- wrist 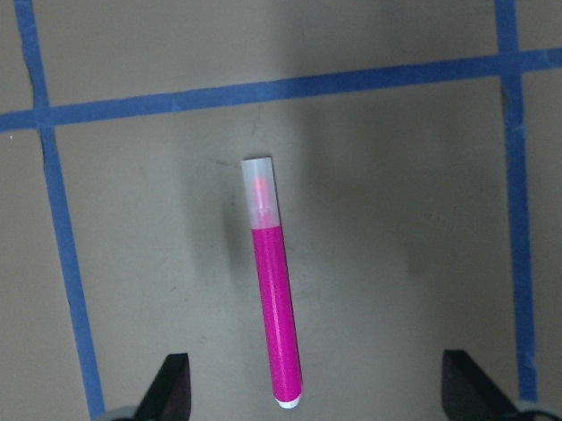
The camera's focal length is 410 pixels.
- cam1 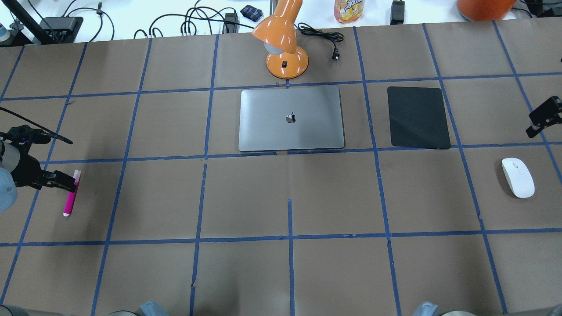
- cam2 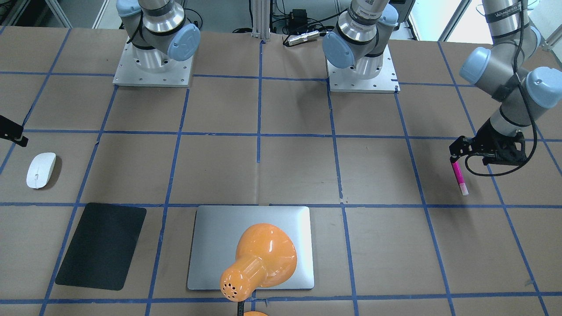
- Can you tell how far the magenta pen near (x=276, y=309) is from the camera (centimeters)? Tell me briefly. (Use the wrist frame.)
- The depth of the magenta pen near (x=276, y=309) is 20.6 centimeters.
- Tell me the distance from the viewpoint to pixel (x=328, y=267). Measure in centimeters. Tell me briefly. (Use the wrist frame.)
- Pixel (x=328, y=267) appears at a camera distance of 20.8 centimeters.
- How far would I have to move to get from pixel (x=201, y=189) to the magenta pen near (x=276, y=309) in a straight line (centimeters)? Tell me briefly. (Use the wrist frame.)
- A straight line from pixel (x=201, y=189) to the magenta pen near (x=276, y=309) would be 7.1 centimeters long.
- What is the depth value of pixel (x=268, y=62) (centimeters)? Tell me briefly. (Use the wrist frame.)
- Pixel (x=268, y=62) sits 19.6 centimeters from the camera.
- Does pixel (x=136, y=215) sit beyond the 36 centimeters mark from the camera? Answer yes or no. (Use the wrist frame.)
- No.
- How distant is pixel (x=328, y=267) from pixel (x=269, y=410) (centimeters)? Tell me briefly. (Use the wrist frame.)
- Pixel (x=328, y=267) lies at a distance from pixel (x=269, y=410) of about 8.5 centimeters.
